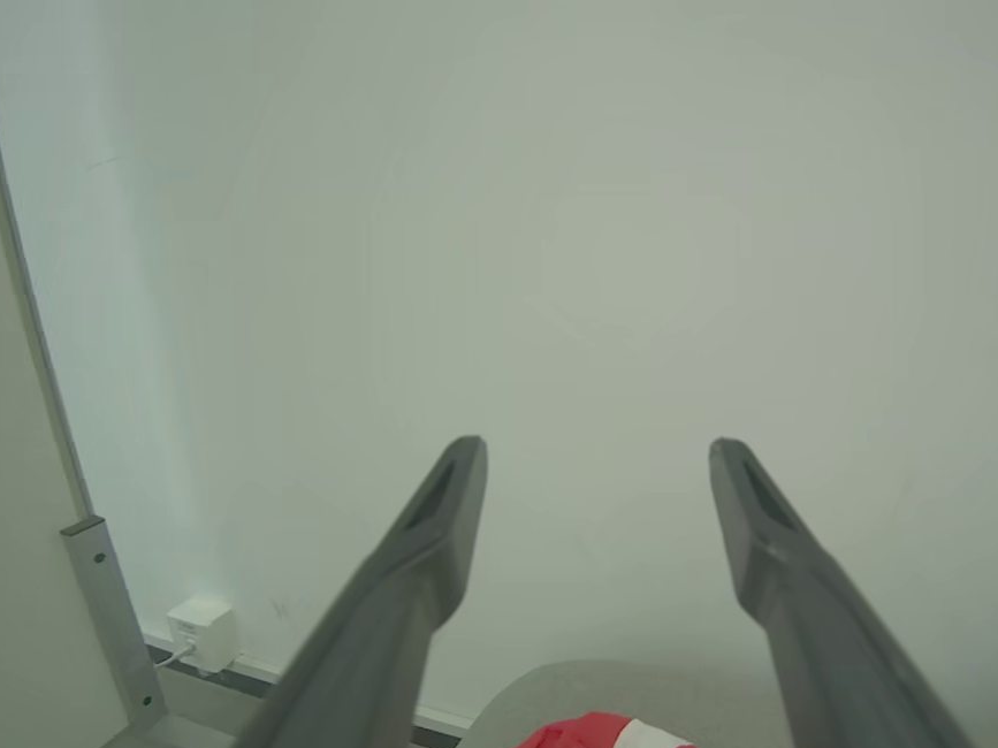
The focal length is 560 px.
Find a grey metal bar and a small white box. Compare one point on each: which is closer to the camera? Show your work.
Grey metal bar: pixel (88, 539), depth: about 66.8 cm
Small white box: pixel (200, 619), depth: about 80.6 cm
Compare the depths: 66.8 < 80.6
Answer: grey metal bar
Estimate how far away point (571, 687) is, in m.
0.451
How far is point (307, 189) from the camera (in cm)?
61.6
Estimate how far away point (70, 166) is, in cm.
69.9
